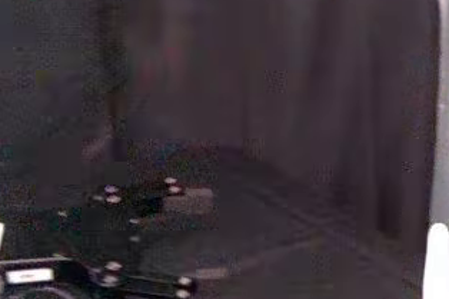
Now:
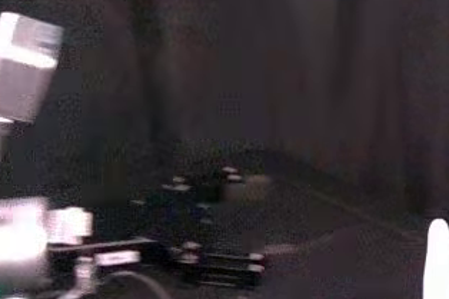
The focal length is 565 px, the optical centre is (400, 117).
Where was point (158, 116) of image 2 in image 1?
[119, 108]
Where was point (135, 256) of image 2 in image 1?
[49, 275]
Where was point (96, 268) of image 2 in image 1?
[3, 287]
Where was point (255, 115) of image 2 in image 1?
[223, 112]
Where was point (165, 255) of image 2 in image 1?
[85, 275]
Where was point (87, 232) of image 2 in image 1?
out of view
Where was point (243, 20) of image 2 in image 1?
[216, 14]
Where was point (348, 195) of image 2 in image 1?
[310, 204]
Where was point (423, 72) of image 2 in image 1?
[401, 79]
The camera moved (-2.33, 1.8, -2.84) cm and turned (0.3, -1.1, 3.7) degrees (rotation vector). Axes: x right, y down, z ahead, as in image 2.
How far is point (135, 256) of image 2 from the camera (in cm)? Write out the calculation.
Match in image 1: (49, 275)
Lens distortion: too large to triangulate
Estimated depth ≈ 37.0 cm
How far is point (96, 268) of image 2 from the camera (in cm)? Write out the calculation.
Match in image 1: (3, 287)
Lens distortion: too large to triangulate
Estimated depth ≈ 36.2 cm
